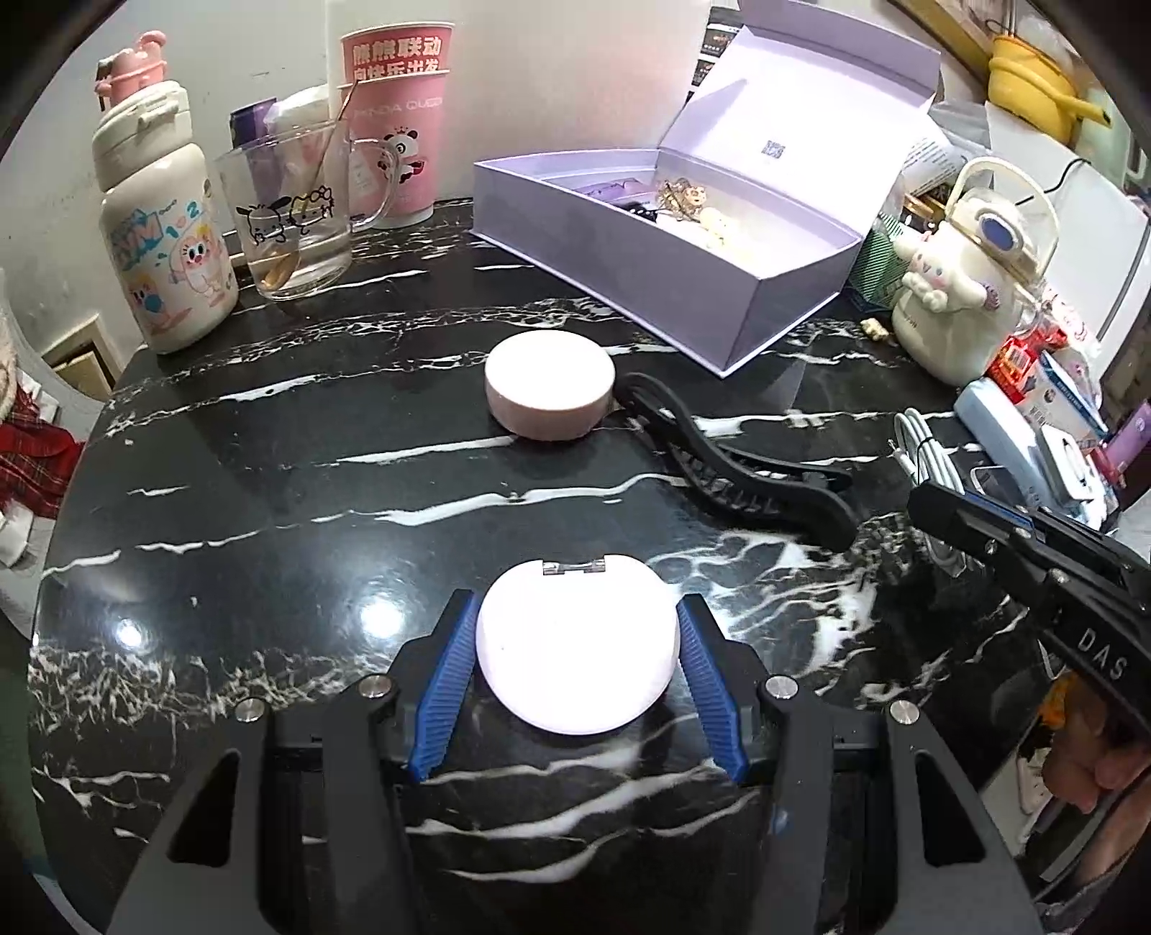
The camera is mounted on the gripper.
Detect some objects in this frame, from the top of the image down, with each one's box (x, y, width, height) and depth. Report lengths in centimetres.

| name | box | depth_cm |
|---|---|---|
| clear glass mug | [216, 121, 185, 180] | 16.5 |
| black hair clip | [614, 373, 246, 179] | 14.7 |
| white coiled cable | [893, 409, 73, 168] | 13.4 |

